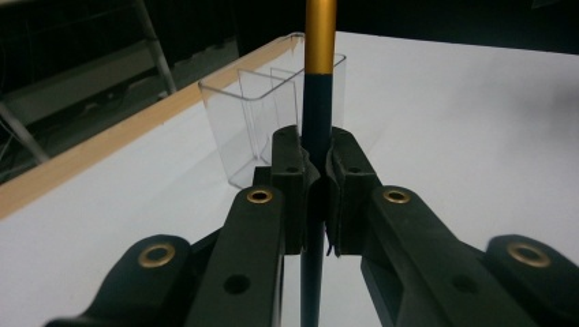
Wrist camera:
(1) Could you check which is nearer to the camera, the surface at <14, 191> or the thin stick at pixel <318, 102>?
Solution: The thin stick at pixel <318, 102>
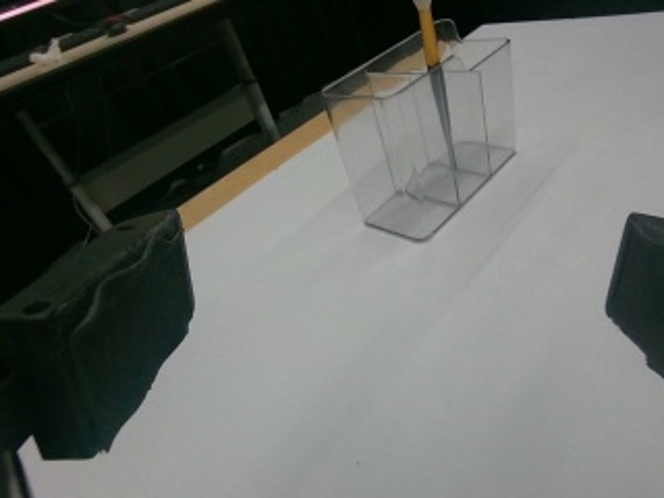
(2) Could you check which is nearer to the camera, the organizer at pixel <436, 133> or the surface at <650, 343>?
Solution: The surface at <650, 343>
